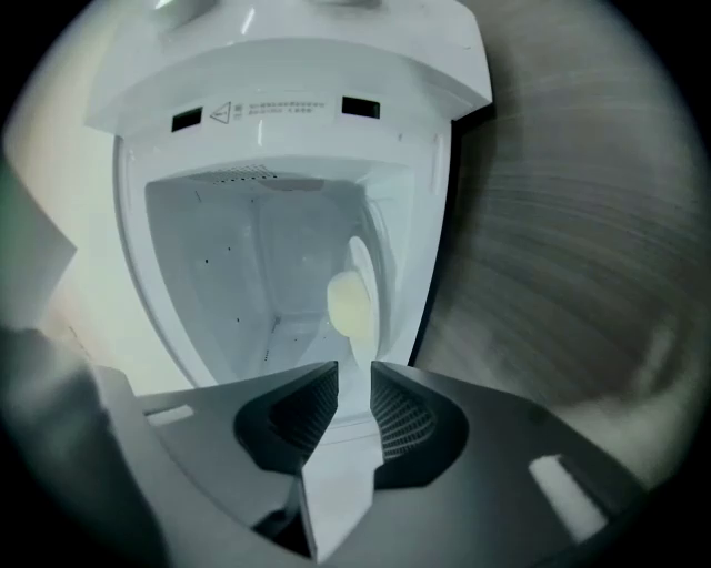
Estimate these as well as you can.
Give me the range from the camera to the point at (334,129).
7.4 centimeters
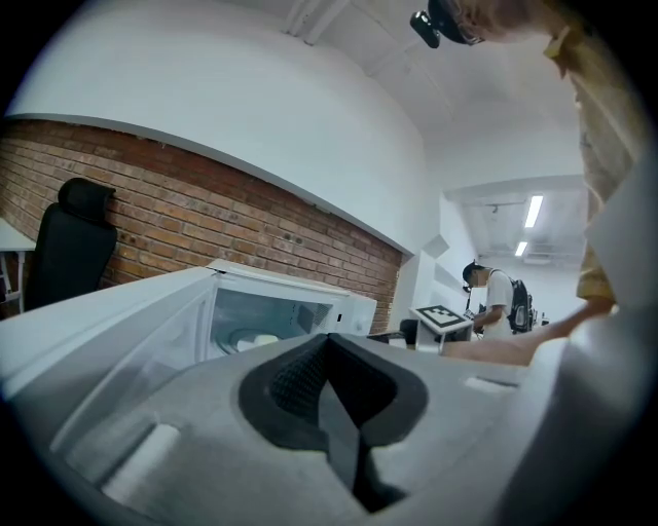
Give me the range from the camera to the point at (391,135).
114.1 centimeters
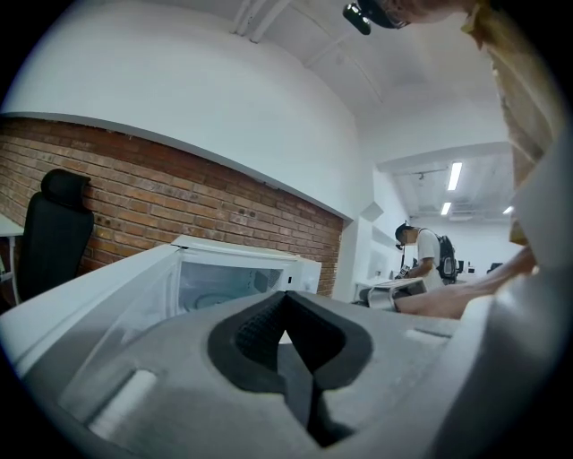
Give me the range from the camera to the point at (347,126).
143.3 centimeters
